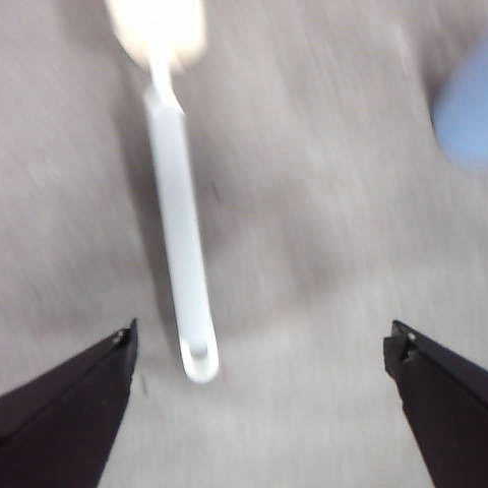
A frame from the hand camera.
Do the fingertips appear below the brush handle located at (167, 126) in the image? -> yes
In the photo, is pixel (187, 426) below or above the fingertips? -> below
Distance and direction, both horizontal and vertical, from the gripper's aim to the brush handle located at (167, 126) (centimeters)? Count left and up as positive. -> (5.6, 4.2)
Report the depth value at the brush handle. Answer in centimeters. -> 26.7
